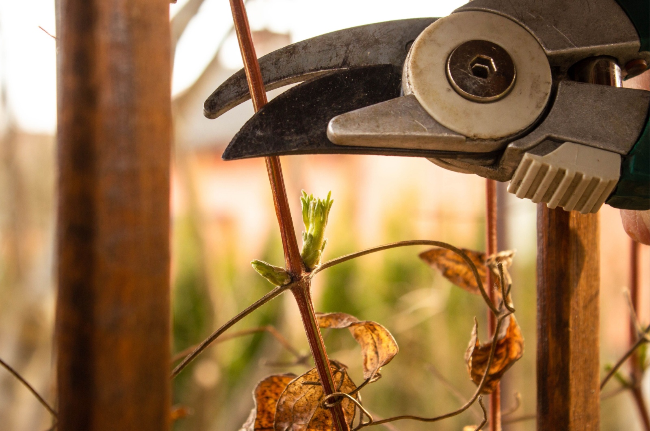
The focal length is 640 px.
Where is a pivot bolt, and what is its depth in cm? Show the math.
Location: (481, 71)
Opposite edges: (447, 59), (514, 82)
Span in pixels = √((514 − 447)² + (82 − 59)²) = 71 px
Actual span ≈ 1.4 cm
Distance = focal length × actual span / span in pixels = 640 × 1.4 / 71 = 12.6 cm
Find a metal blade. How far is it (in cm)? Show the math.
Location: (315, 114)
Opposite edges: (233, 137), (499, 153)
Span in pixels = √((499 − 233)² + (153 − 137)²) = 266 px
Actual span ≈ 5.0 cm
Distance = focal length × actual span / span in pixels = 640 × 5.0 / 266 = 12.0 cm
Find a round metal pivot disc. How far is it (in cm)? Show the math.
Location: (466, 105)
Opposite edges: (408, 54), (547, 97)
Span in pixels = √((547 − 408)² + (97 − 54)²) = 145 px
Actual span ≈ 2.8 cm
Distance = focal length × actual span / span in pixels = 640 × 2.8 / 145 = 12.4 cm
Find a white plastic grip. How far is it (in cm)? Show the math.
Location: (567, 177)
Opposite edges: (510, 181), (619, 173)
Span in pixels = √((619 − 510)² + (181 − 173)²) = 109 px
Actual span ≈ 2.1 cm
Distance = focal length × actual span / span in pixels = 640 × 2.1 / 109 = 12.3 cm
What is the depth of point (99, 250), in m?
0.08
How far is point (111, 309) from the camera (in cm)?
8.4
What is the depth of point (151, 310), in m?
0.09
